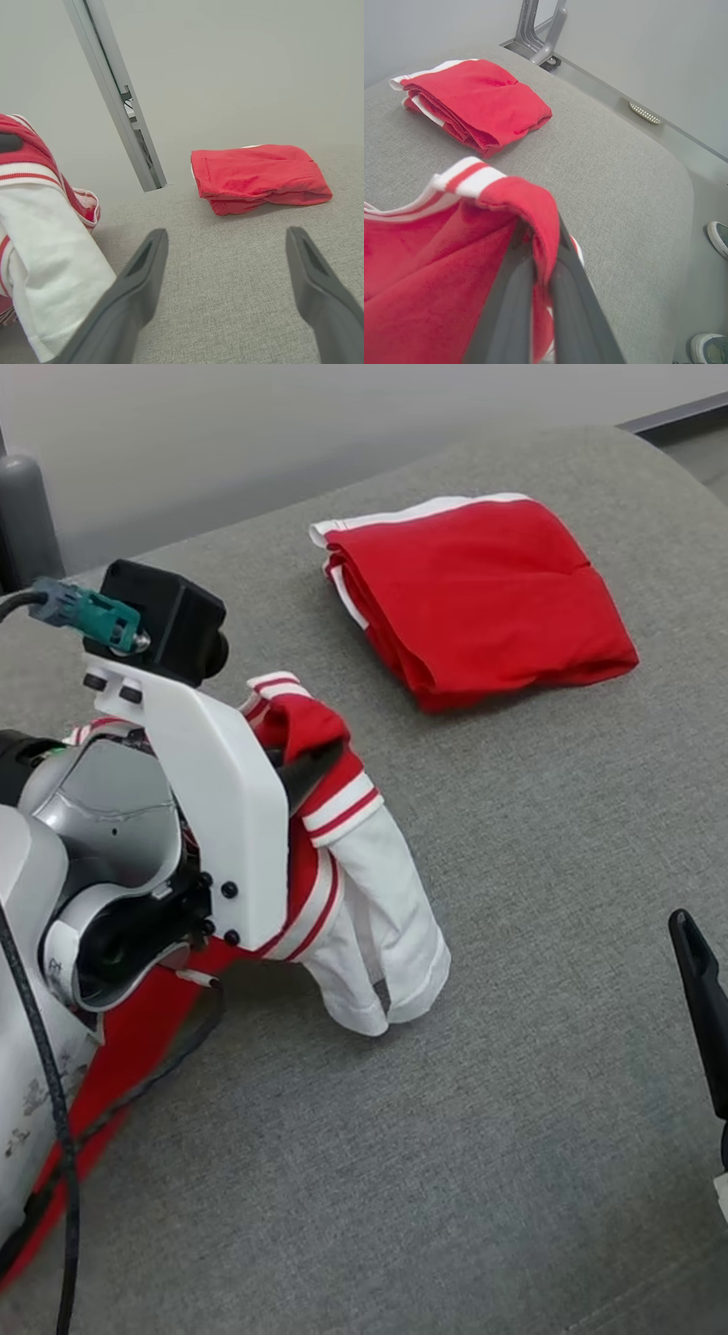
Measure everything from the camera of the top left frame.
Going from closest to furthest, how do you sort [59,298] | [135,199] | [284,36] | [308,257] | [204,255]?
[308,257], [59,298], [204,255], [135,199], [284,36]

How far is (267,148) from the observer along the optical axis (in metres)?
0.402

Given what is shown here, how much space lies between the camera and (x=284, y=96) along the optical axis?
0.725 meters

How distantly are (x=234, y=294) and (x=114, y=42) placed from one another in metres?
0.624

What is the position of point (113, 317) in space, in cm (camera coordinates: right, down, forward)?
(-1.6, 3.3, 7.3)

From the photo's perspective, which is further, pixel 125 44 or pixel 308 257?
pixel 125 44

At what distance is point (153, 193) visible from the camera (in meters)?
0.488

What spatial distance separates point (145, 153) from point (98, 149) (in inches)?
4.53

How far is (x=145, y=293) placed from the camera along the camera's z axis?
0.084 meters

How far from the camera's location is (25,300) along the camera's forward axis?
0.189 meters

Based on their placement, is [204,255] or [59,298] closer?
[59,298]

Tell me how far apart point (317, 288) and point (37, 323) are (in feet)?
0.561

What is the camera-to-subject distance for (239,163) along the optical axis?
0.353 meters

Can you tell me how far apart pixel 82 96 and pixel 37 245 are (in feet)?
1.944

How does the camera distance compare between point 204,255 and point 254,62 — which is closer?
point 204,255

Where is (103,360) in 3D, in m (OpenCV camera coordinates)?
(-0.016, 0.037, 0.063)

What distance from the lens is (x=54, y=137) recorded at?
0.749m

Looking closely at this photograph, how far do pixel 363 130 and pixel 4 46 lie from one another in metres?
0.887

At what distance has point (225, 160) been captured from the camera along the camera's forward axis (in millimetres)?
359

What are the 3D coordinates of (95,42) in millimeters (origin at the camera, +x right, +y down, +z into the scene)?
(-187, -304, 674)

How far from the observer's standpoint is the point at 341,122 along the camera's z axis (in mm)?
753

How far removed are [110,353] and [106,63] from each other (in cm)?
71.5

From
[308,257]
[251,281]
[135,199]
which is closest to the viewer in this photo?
[308,257]
